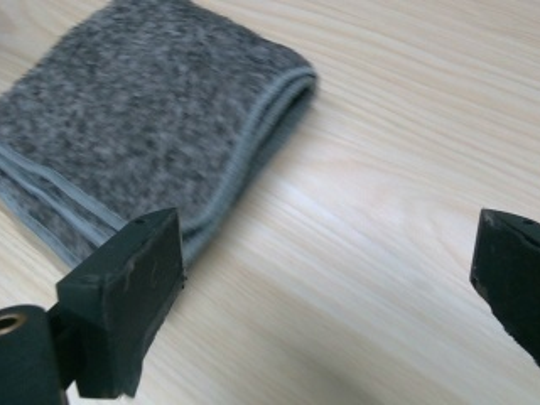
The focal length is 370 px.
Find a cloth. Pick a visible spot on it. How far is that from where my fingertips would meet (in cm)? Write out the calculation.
Where the fingertips would meet: at (325, 223), depth ≈ 11.2 cm
Cloth: at (132, 127), depth ≈ 17.7 cm
Forward = object depth - fingertip depth = 17.7 - 11.2 = 6.5 cm
Right of the fingertips ≈ -8.8 cm
Down from the fingertips ≈ -4.3 cm
Total distance = sqrt(forward^2 + right^2 + down^2) = sqrt(6.5^2 + (-8.8)^2 + (-4.3)^2) = 11.8 cm
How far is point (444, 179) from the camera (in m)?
0.189
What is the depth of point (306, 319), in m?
0.154
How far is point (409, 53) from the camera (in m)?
0.236
